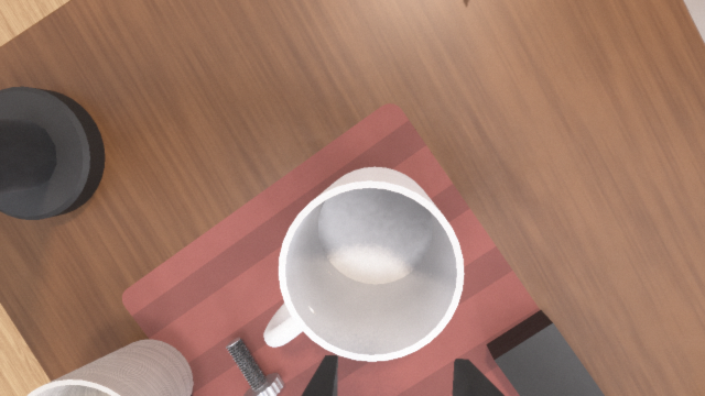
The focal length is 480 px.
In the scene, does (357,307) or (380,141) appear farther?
(380,141)

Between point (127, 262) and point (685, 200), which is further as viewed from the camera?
point (127, 262)

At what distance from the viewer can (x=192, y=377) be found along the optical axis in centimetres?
34.9

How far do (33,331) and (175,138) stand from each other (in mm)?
184

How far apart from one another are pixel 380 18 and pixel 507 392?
0.27 m

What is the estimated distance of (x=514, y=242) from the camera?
324 mm

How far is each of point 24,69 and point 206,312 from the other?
21.2 cm

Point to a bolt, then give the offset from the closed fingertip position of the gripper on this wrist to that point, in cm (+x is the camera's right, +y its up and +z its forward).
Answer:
[252, 372], offset (-8.0, -7.4, 20.7)

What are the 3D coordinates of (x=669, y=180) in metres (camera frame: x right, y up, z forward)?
(0.208, 0.011, 0.312)

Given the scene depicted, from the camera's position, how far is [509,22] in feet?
1.01

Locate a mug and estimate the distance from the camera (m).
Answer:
(368, 268), 0.328 m

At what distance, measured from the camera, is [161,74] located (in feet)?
1.07

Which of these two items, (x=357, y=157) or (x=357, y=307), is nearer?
(x=357, y=307)

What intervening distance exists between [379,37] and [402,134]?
65 mm

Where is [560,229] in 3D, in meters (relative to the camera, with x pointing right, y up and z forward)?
(0.140, -0.021, 0.321)

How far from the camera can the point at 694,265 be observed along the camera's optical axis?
318mm

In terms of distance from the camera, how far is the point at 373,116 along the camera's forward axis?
1.048 feet

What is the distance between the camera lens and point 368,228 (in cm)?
32.5

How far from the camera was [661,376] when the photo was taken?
32.8cm
